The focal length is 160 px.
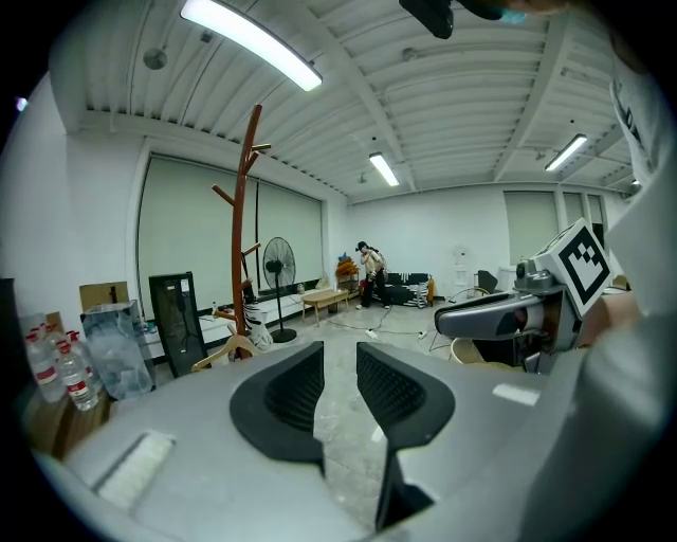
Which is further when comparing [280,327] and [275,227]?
[275,227]

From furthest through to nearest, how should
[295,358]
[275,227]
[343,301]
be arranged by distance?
1. [343,301]
2. [275,227]
3. [295,358]

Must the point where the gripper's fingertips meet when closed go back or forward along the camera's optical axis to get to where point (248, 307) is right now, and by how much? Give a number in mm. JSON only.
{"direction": "forward", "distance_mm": 367}

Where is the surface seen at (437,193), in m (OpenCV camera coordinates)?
(2.163, -1.724, 3.063)

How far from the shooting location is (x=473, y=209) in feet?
8.775

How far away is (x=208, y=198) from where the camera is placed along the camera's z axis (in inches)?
68.60

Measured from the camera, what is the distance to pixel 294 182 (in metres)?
2.737

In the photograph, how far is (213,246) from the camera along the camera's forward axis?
1848 mm

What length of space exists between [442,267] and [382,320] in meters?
1.858

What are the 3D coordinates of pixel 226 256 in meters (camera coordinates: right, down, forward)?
(-1.650, -0.192, 2.022)

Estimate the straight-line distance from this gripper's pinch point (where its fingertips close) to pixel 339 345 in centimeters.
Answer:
197.5

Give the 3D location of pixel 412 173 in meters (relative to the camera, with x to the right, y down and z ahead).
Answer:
(1.436, -1.962, 2.784)

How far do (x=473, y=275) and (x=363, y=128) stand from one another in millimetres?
3347

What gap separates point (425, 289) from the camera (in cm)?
301.2

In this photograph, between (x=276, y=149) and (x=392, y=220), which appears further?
(x=392, y=220)

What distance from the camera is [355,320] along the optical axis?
104.06 inches

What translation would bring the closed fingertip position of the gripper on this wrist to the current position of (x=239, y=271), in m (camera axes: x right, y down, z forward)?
(-0.333, -0.048, 0.352)

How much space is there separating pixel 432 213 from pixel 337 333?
3.169 m

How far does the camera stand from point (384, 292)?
10.915 ft

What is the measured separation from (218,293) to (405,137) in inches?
136.14

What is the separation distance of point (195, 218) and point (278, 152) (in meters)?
1.619

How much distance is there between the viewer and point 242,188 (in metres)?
0.435

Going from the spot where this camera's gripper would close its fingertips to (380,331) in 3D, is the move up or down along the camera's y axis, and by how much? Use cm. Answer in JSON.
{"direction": "down", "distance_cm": 83.1}

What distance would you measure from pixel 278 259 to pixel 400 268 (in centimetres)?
277.3

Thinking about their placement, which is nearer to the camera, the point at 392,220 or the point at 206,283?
the point at 206,283

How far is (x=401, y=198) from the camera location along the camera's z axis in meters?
3.526

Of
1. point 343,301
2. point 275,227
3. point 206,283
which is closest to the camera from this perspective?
point 206,283
